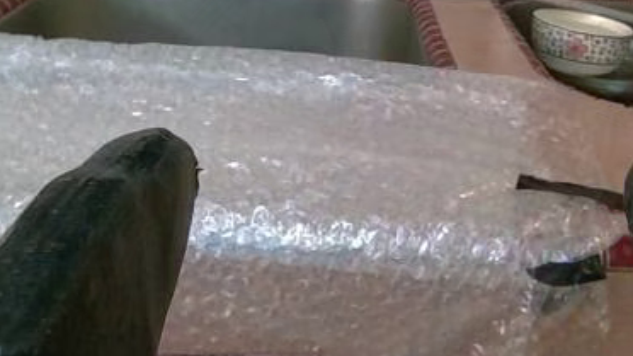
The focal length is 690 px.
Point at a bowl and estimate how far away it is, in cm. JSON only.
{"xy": [579, 43], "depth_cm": 66.5}
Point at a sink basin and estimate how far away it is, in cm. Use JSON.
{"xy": [341, 24], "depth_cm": 76.7}
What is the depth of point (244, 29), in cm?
77.9
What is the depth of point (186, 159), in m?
0.10
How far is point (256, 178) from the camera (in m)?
0.33
